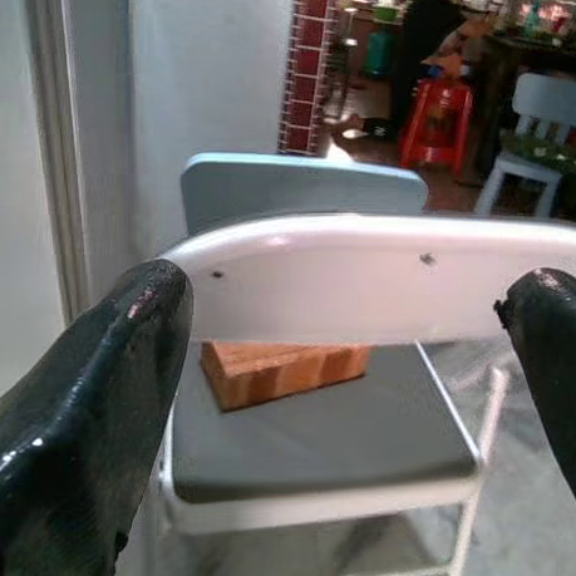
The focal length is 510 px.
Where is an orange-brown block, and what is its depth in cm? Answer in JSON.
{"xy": [279, 367], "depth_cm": 63.9}
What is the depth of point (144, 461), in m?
0.077
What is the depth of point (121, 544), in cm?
7.2
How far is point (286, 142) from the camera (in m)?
1.045
